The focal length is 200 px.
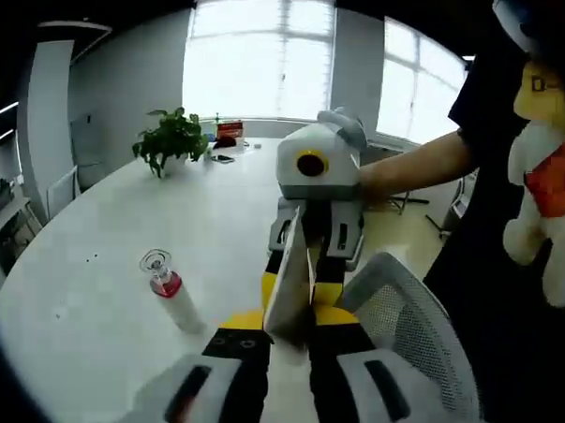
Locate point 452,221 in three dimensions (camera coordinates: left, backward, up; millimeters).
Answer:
(-2028, -1721, -101)

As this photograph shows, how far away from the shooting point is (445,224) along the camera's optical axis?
1.812 metres

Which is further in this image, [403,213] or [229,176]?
[403,213]

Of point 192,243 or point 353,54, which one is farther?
point 353,54

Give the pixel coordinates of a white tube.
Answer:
[289, 283]

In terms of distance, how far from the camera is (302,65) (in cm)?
187.7

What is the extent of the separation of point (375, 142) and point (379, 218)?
95.0cm

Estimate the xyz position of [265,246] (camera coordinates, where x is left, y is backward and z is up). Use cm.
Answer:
(4.2, -48.6, -8.7)

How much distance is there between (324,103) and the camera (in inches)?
83.90

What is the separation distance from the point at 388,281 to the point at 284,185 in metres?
0.205

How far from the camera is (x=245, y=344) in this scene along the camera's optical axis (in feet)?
0.235

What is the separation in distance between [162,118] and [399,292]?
43.58 inches

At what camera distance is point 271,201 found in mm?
692

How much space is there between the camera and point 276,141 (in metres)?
1.674

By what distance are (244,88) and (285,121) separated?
2.135 feet

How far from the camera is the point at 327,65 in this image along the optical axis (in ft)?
6.126

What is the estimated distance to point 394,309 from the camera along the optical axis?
222 mm

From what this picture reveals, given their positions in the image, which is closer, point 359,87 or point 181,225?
point 181,225
